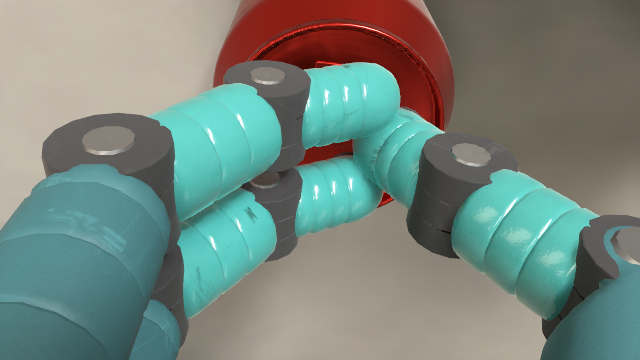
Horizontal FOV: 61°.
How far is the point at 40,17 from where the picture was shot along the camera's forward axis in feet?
0.778

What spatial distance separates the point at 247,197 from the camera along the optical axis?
0.107 metres

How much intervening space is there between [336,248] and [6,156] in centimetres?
18.1

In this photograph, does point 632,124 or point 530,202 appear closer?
point 530,202

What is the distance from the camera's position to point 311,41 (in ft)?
0.435

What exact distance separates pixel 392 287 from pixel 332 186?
0.227 metres

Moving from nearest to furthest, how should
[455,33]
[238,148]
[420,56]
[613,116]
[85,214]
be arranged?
[85,214] → [238,148] → [420,56] → [455,33] → [613,116]

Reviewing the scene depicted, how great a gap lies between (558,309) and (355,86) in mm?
53

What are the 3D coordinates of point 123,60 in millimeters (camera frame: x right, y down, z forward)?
(-90, -55, 248)

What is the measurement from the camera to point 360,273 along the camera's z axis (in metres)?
0.324

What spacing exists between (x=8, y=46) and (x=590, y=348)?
10.28 inches

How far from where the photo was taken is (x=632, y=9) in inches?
9.22

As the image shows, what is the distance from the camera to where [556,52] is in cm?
24.5

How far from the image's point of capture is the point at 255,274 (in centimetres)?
32.5

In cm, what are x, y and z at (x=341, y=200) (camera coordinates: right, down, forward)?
(0.5, 0.4, 11.7)

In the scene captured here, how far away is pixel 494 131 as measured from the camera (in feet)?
0.881

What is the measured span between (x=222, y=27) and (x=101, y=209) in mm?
190

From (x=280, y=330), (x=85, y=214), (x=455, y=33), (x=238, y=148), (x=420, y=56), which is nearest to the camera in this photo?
(x=85, y=214)

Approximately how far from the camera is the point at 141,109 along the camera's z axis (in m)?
0.262

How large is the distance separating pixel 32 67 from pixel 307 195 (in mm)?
196

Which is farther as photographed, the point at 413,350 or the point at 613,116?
the point at 413,350

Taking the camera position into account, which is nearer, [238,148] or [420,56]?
[238,148]

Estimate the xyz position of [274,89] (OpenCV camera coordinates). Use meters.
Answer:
(-0.008, -0.016, 0.096)
